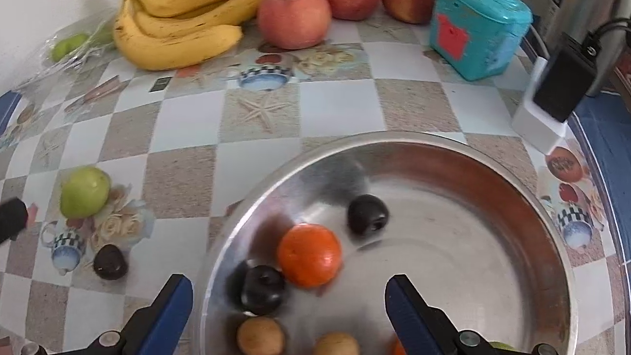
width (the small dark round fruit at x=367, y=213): 2.5 cm
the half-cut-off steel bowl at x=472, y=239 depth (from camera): 17.3 cm
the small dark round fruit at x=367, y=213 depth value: 17.4 cm
